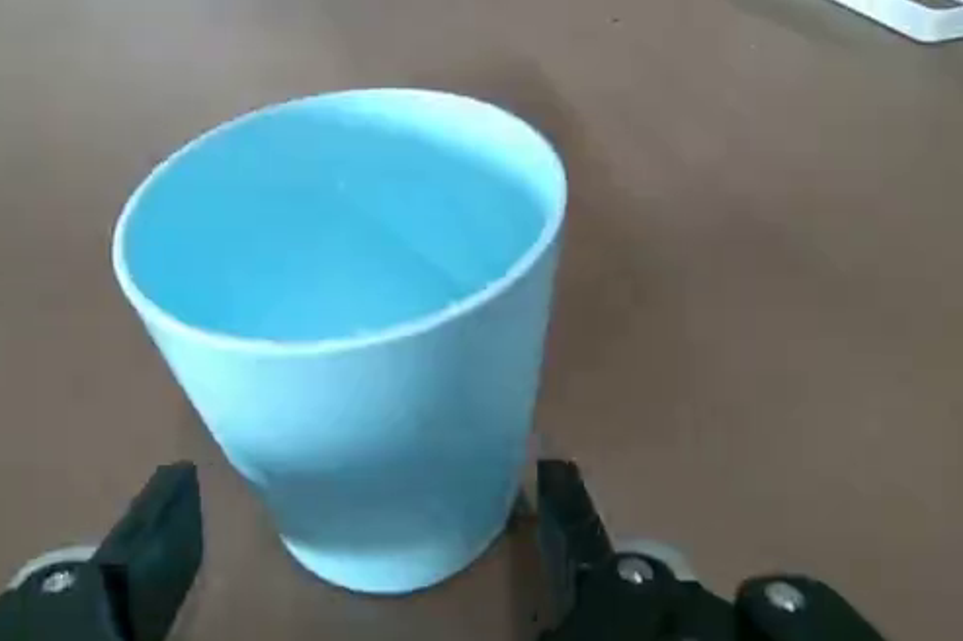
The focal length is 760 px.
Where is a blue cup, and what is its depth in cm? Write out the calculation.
Pixel: (336, 262)
Edge pixels: (290, 549), (358, 93)
Apparent size = sqrt((358 - 290)^2 + (549 - 93)^2) = 461 px
Physical size: about 9.5 cm
Depth = focal length * physical size / apparent size = 760 * 9.5 / 461 = 15.7 cm
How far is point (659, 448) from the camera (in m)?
0.179
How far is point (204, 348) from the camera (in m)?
0.109
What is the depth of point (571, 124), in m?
0.308
